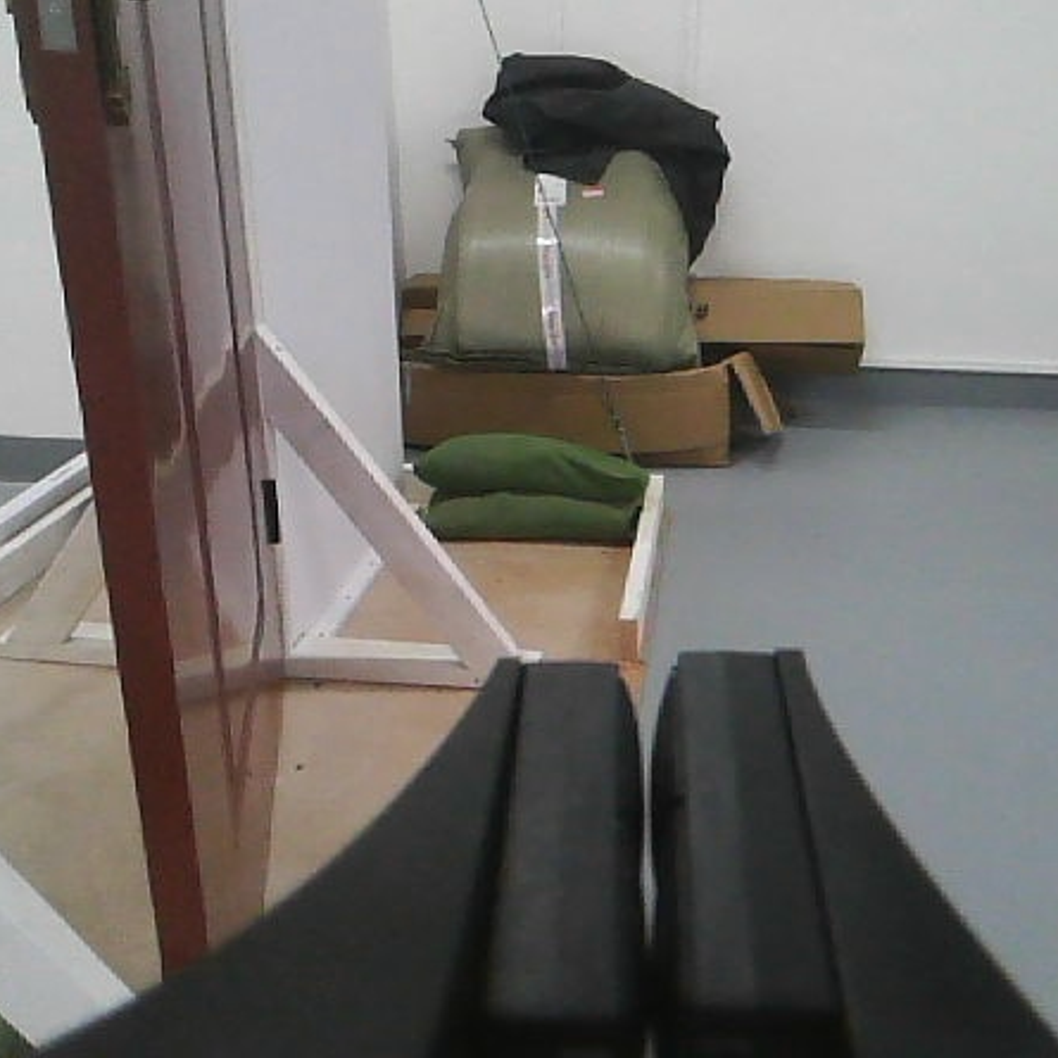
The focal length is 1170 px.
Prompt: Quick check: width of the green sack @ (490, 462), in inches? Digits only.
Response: 4.5

